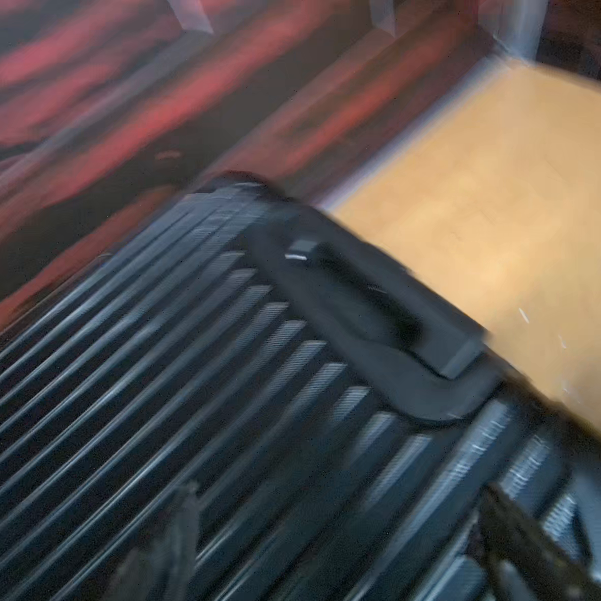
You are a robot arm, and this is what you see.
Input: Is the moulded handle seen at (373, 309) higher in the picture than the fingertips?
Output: Yes
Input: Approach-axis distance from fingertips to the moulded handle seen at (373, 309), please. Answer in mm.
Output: Approximately 120 mm
